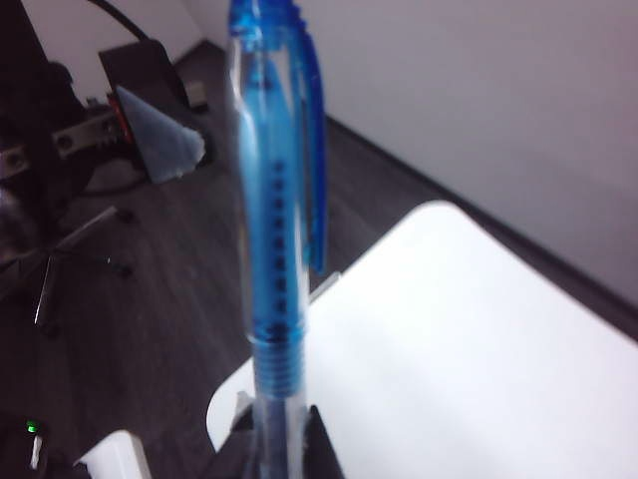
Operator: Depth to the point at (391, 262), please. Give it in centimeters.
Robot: 67.2
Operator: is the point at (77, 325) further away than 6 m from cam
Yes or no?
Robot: No
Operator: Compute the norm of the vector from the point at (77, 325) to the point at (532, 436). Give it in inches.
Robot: 92.7
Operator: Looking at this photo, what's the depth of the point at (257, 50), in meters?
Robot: 0.075
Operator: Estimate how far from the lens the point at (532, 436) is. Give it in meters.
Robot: 0.463
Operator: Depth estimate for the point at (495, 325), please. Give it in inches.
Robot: 21.6
